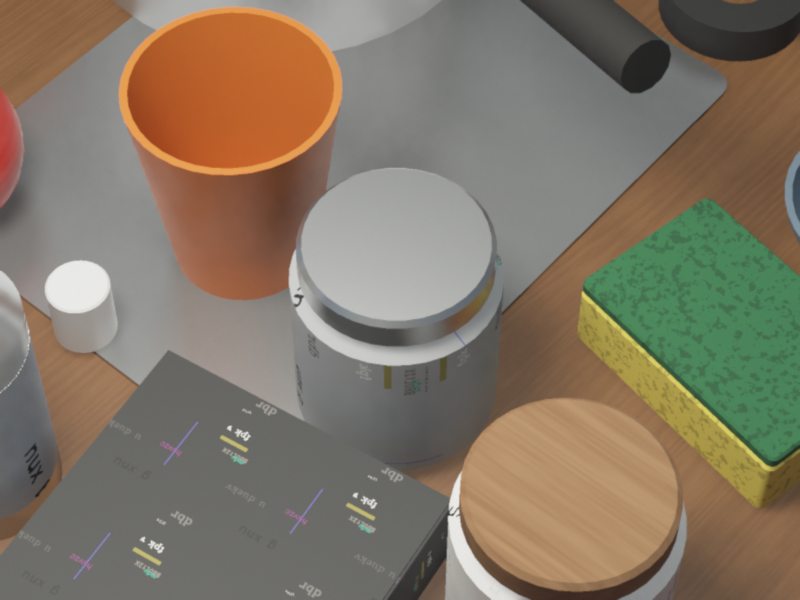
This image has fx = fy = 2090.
Please compute the straight-line distance between the sponge at column 708, row 343 and the jar at column 397, row 316. (Unit: meters) Roughly is fine. Answer in JSON.
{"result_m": 0.14}
Along the viewing direction, how far away is the jar at column 397, row 316 in meters? Roughly is fine. Answer in JSON.
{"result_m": 0.72}
Quick one: depth of the spot at pixel column 343, row 357 in meters? Roughly is fine. Answer in JSON.
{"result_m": 0.74}
Tell me the distance from the viewpoint to the sponge at column 708, row 343. (Unit: meters) Roughly is fine. Answer in JSON.
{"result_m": 0.79}
Camera-to-cylinder at column 81, row 306 range in meters? Roughly is fine. Answer in JSON.
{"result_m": 0.80}
